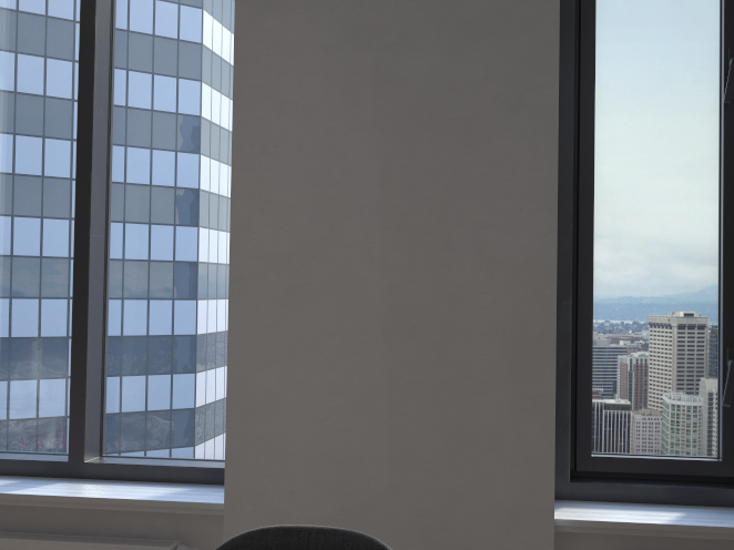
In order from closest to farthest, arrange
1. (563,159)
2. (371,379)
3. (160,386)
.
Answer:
(371,379) < (563,159) < (160,386)

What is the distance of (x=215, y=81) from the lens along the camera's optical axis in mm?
3562

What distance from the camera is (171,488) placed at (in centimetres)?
333

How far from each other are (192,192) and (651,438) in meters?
1.82

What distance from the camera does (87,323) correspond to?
3.49m

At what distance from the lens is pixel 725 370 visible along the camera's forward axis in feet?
10.5

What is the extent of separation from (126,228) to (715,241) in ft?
6.79

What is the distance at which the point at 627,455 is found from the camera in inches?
129

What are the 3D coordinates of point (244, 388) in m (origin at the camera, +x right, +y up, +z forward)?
(-0.37, -0.35, 3.04)

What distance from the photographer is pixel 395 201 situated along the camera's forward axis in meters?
2.97

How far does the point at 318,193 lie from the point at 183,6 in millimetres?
1067

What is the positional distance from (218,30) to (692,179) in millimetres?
1747

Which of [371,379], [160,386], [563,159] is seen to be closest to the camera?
[371,379]

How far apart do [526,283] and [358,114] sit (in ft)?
2.36

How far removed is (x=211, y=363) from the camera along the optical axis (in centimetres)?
354

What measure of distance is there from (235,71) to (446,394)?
3.89ft

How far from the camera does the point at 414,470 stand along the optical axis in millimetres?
2937

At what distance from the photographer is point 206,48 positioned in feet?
11.7

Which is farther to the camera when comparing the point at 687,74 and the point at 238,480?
the point at 687,74

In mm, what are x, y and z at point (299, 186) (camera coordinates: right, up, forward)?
(-205, 270, 3018)

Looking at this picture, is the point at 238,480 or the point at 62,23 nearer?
the point at 238,480

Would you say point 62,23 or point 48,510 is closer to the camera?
point 48,510

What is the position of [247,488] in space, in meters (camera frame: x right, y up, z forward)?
(-0.36, -0.65, 3.03)
